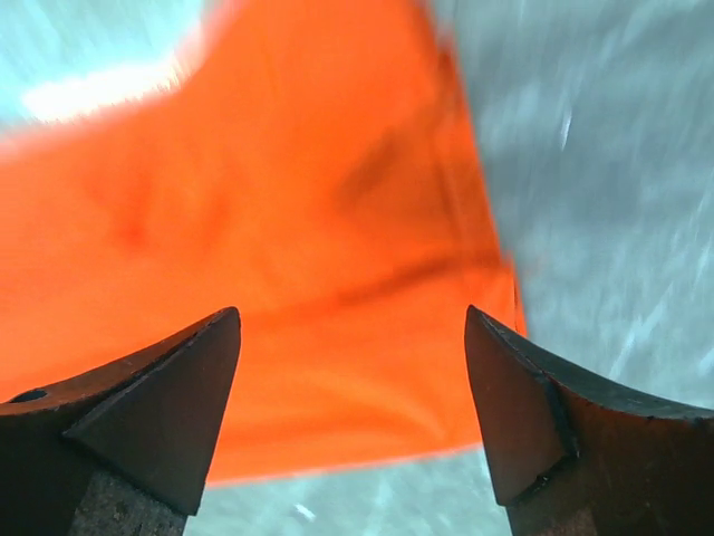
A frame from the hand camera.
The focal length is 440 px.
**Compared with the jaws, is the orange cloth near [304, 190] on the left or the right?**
left

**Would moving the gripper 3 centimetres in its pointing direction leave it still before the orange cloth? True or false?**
true

